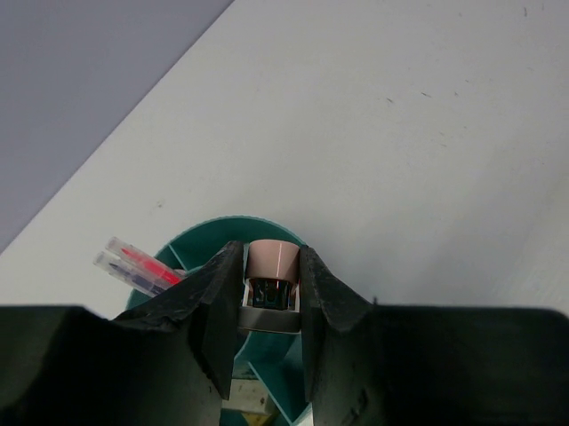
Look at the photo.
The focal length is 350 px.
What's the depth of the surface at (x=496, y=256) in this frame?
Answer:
It's roughly 28.6 cm from the lens.
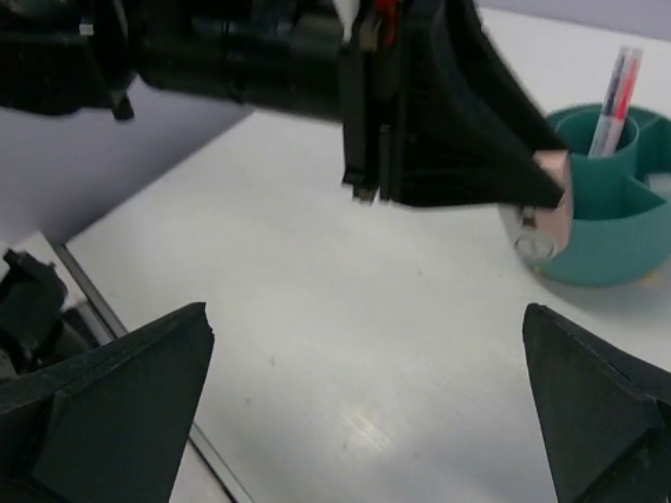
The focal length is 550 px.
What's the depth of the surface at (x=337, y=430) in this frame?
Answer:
It's roughly 43.7 cm from the lens.
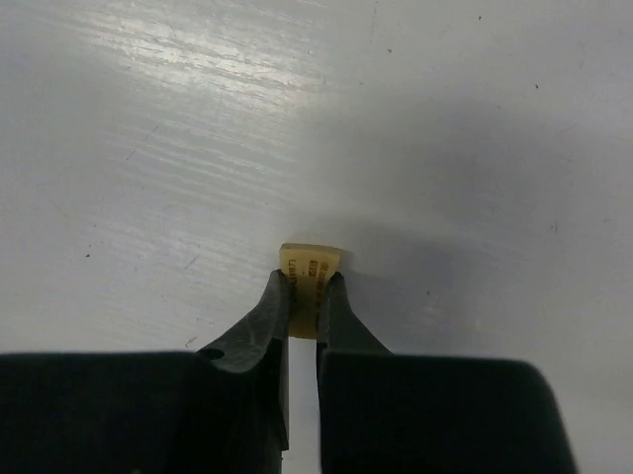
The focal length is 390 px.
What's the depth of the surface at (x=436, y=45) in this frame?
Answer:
It's roughly 12.7 cm from the lens.
